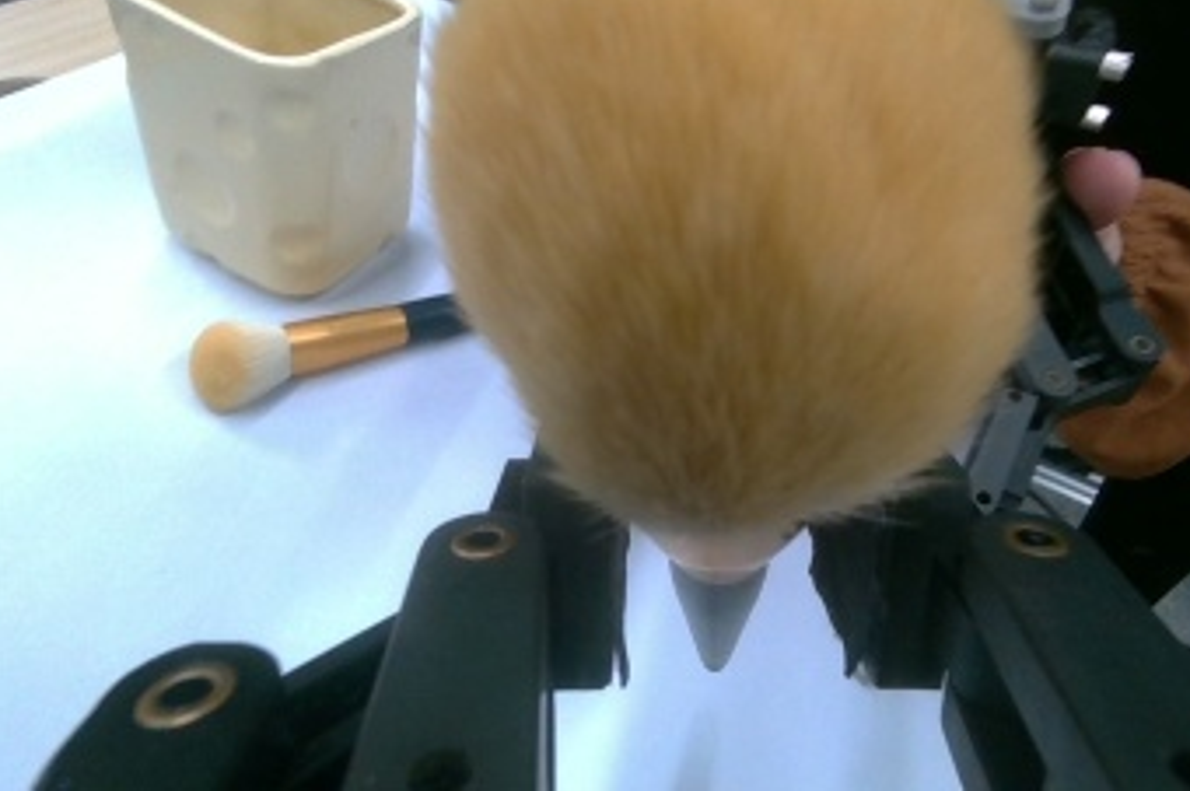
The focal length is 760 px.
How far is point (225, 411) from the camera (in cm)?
27.0
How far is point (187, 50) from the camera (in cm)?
24.0
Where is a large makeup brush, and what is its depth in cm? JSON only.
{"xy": [733, 169], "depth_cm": 5.3}
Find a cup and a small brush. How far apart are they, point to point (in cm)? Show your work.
Cup: pixel (285, 190), depth: about 27.0 cm
Small brush: pixel (250, 358), depth: about 26.4 cm
Offset across the image: about 6.1 cm
Depth offset = 27.0 - 26.4 = 0.6 cm
Total distance = sqrt(offset across the image^2 + depth offset^2) = sqrt(6.1^2 + 0.6^2) = 6.1 cm
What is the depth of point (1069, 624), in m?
0.062
